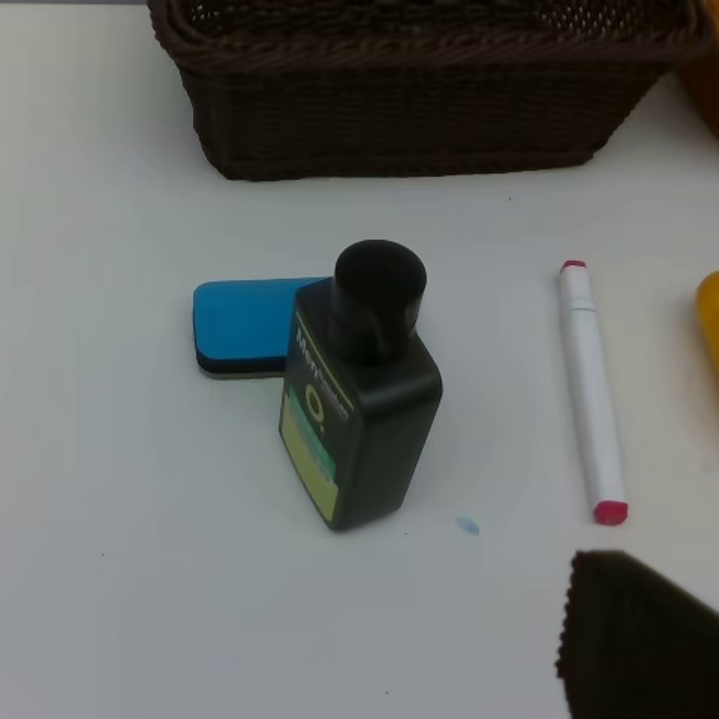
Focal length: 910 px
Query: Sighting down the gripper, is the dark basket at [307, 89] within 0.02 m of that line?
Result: no
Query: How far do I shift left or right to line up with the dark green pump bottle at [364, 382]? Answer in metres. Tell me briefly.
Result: Looks like 0.040 m right.
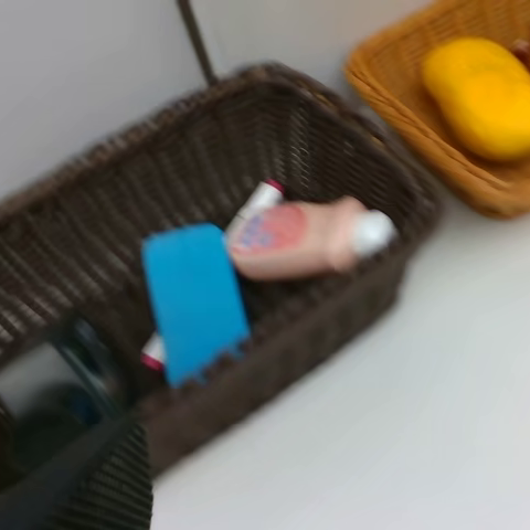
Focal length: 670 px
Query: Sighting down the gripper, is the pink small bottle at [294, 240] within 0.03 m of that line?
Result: no
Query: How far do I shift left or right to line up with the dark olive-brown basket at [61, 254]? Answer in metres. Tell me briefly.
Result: Looks like 0.179 m left.
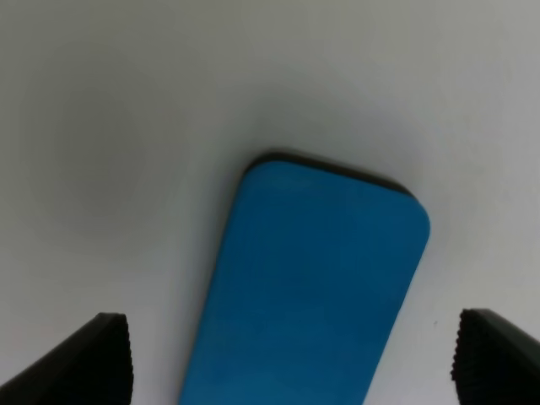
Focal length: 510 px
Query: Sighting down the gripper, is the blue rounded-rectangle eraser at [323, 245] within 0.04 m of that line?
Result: yes
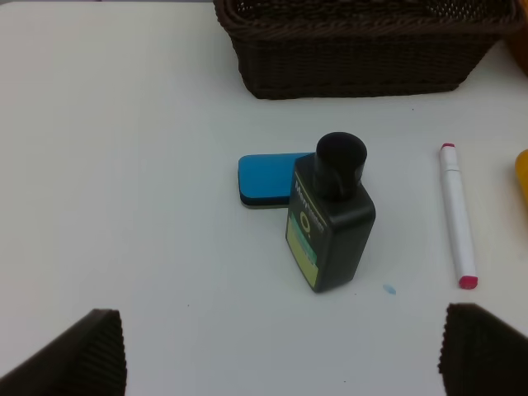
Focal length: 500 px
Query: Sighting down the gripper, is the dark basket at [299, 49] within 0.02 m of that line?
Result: no
